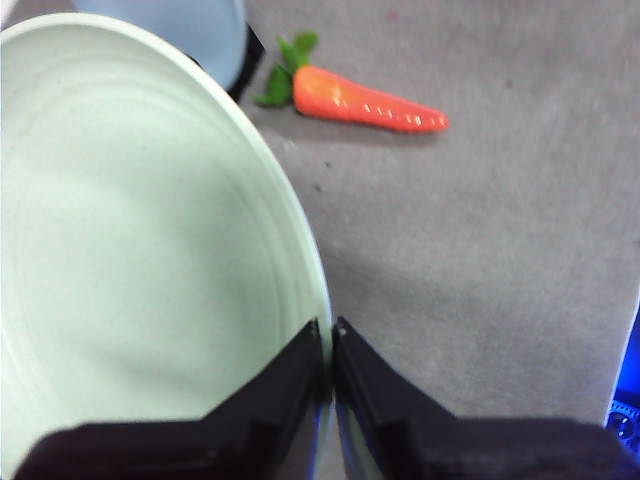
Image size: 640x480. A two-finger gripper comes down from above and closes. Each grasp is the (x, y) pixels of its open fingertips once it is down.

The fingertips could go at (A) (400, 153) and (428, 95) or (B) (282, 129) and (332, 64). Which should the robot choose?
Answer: B

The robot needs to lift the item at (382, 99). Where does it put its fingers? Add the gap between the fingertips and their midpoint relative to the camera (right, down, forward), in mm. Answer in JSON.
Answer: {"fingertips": [[322, 134], [355, 81]], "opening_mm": 58, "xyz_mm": [11, -121, 414]}

